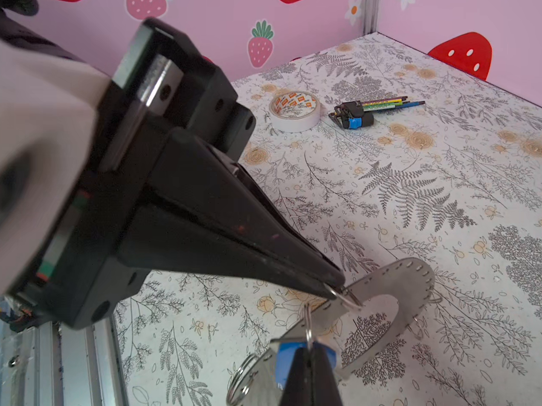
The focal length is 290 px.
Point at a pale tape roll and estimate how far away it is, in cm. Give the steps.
Location: (294, 109)
Edges: (269, 111), (320, 111)
Size in pixels = 320 − 269 = 51 px
True size ≈ 9.1 cm
Distance from the camera = focal length × true size / size in pixels = 290 × 9.1 / 51 = 51.7 cm
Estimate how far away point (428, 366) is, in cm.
26.0
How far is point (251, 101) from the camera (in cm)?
56.3
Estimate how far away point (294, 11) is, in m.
0.674
